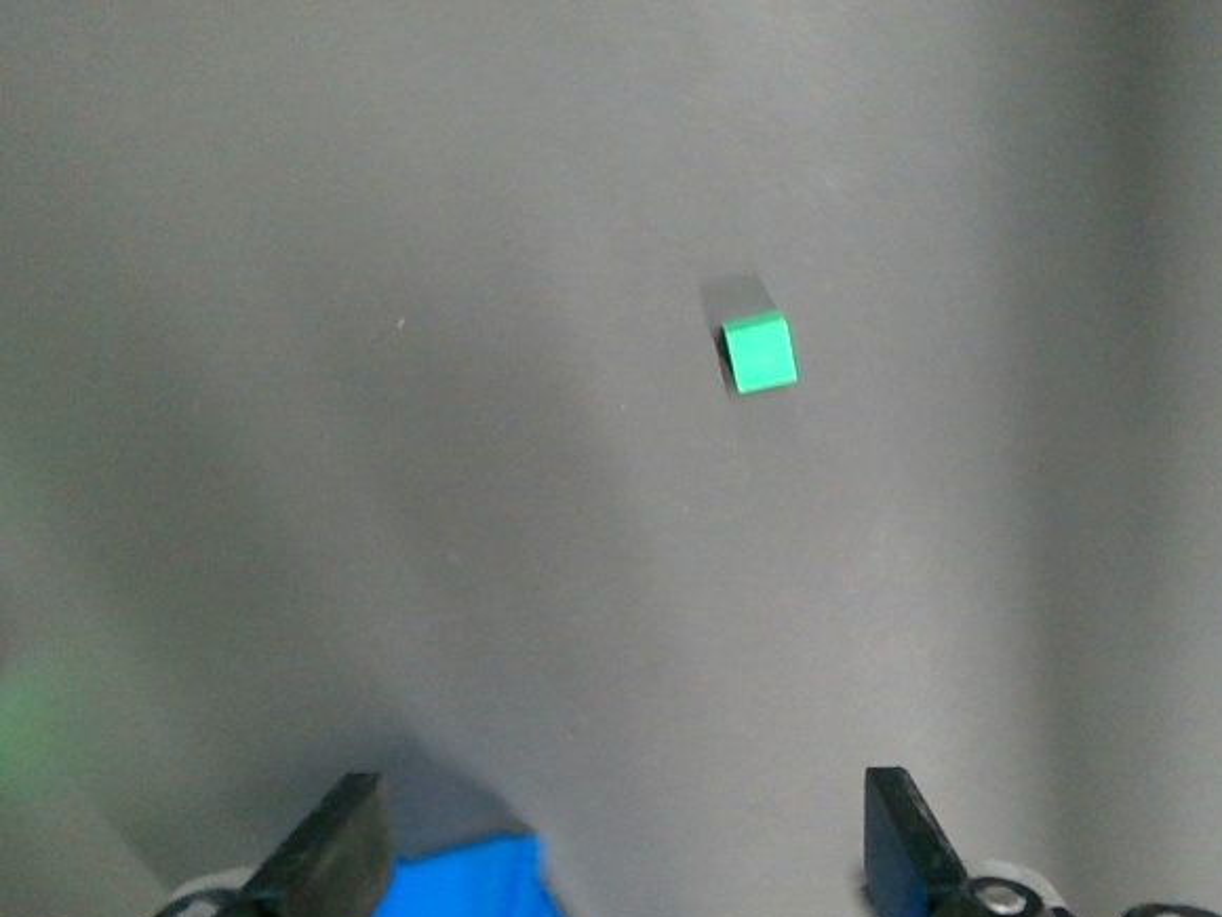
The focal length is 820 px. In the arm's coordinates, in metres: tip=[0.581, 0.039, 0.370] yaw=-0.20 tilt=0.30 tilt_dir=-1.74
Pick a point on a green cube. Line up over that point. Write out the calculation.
Green cube: pixel (755, 338)
Where the gripper would land: (655, 388)
Error right in the image ≈ 0.059 m
Error up in the image ≈ 0.035 m
Image right, in the arm's axes = (cos(yaw), sin(yaw)) = (cos(-0.20), sin(-0.20)) = (0.980, -0.199)
Image up, in the arm's axes = (-sin(yaw), cos(yaw)) = (0.199, 0.980)
Move = error right × image right + error up × image up = 0.059 × (0.980, -0.199) + 0.035 × (0.199, 0.980) = (0.065, 0.023) m
Goal = tip + move = (0.581, 0.039) + (0.065, 0.023) = (0.646, 0.062) m
Distance to move = √(0.065² + 0.023²) = 0.069 m
Lined up to begin with (within 0.02 m)? 0.069 ≥ 0.02, so no
